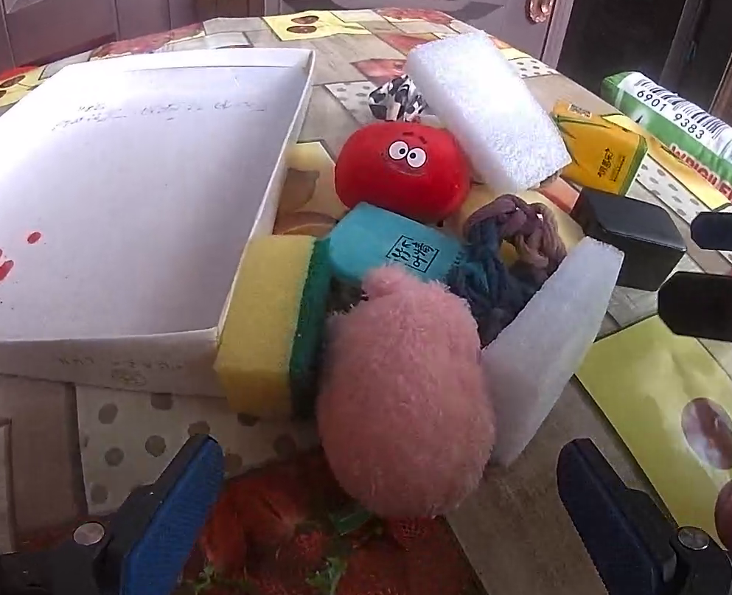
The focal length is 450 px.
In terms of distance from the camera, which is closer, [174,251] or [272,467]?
[272,467]

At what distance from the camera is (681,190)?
325mm

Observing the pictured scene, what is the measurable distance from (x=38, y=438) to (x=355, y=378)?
0.139m

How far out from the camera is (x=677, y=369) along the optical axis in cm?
19.3

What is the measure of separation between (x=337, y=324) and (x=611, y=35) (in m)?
2.137

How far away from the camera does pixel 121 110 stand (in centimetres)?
33.3

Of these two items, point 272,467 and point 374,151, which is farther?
point 374,151

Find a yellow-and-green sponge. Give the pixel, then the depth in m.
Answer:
(278, 330), 0.140 m

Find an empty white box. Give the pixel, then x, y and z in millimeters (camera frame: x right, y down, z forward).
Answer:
(101,197), at (-167, -65, 247)

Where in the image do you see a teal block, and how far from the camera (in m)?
[396, 249], 0.189 m

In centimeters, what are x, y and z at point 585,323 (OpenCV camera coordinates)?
(7.4, 0.8, 14.0)

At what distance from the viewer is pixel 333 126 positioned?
1.076ft

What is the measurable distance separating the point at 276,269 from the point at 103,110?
315 mm

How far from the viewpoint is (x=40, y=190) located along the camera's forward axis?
0.251 m

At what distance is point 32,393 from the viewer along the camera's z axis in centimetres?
15.8

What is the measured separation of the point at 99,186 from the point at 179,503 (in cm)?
24.7

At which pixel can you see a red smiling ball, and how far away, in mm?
(403,172), 200 mm

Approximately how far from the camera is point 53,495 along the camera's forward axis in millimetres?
130

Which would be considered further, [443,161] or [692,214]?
[692,214]

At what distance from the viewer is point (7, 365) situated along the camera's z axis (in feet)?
0.489

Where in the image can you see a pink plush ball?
[407, 404]

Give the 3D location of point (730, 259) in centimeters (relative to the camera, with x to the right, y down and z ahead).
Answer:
(28.1, -3.4, 26.7)
